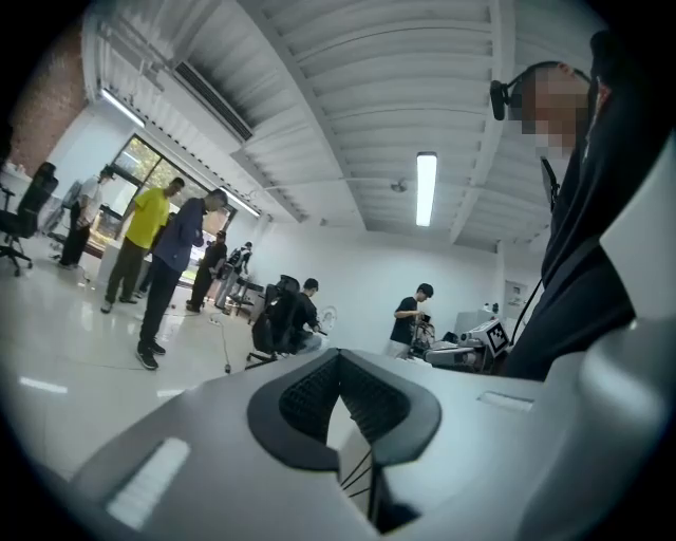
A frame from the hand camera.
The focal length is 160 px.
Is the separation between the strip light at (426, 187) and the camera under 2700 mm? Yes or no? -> yes
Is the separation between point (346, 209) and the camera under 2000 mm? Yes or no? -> no
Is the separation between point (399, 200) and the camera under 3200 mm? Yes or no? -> yes
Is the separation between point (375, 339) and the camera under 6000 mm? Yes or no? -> yes
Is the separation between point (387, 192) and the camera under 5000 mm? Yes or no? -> yes
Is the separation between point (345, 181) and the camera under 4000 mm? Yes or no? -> yes
